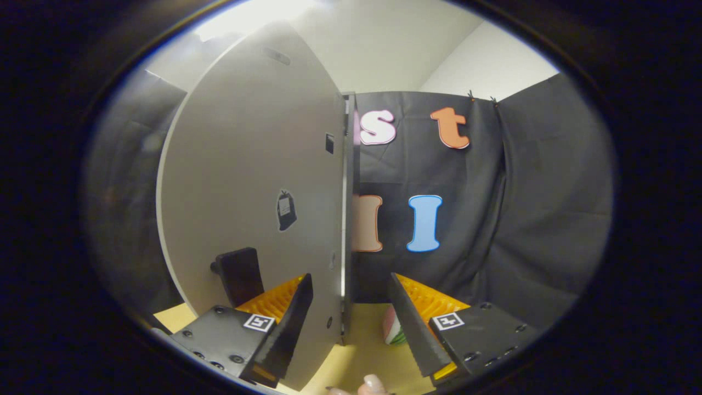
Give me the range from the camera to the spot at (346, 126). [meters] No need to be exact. Its depth is about 0.41 m.
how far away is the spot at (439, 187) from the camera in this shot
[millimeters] Close to 748 mm.
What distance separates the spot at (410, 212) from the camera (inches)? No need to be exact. Roughly 31 in.
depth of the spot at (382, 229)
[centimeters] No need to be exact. Depth: 81 cm.
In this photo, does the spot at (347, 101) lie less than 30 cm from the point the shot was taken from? No.
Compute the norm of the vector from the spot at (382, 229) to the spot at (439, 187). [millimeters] That's roughly 341 mm.
